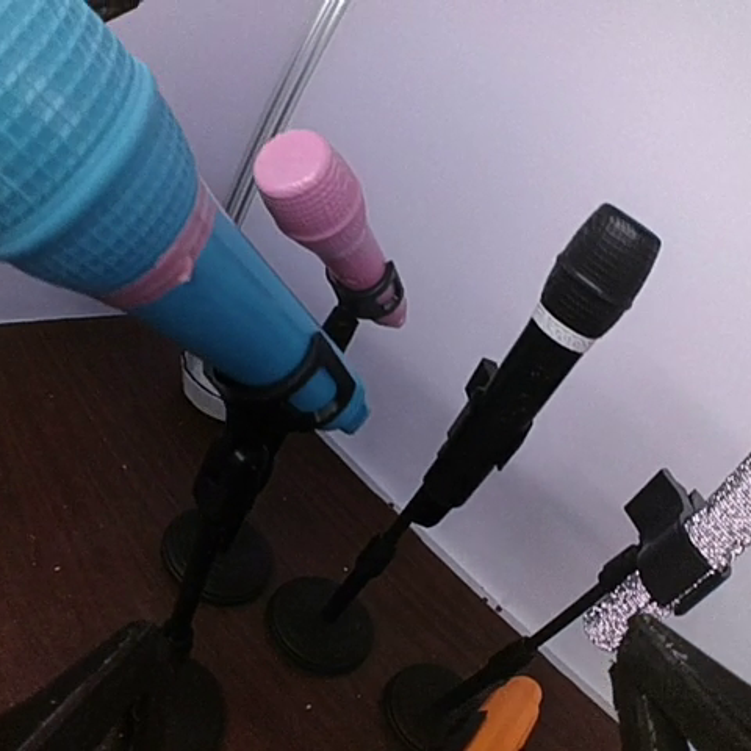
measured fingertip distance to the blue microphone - 107 millimeters
